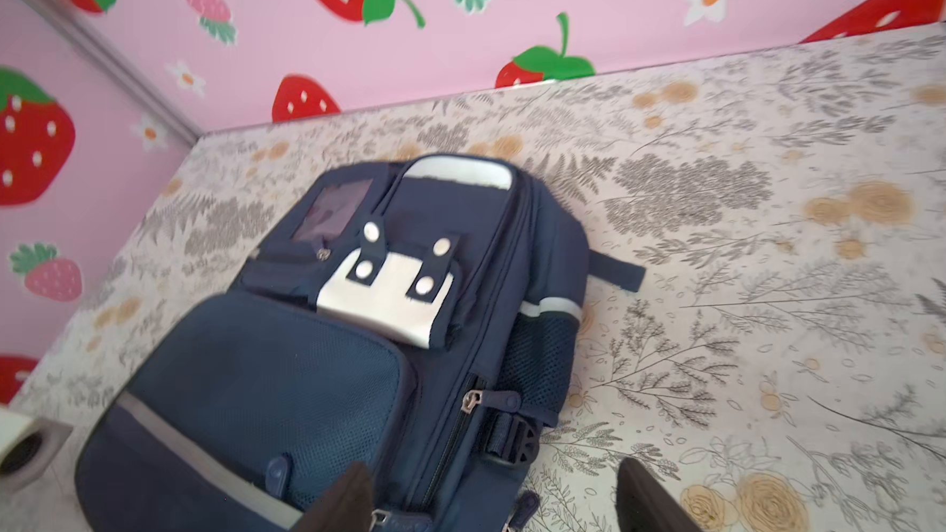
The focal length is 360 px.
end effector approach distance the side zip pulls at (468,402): 11 centimeters
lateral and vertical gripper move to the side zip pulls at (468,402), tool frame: 1 centimeter to the left; 8 centimeters down
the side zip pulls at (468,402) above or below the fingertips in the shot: above
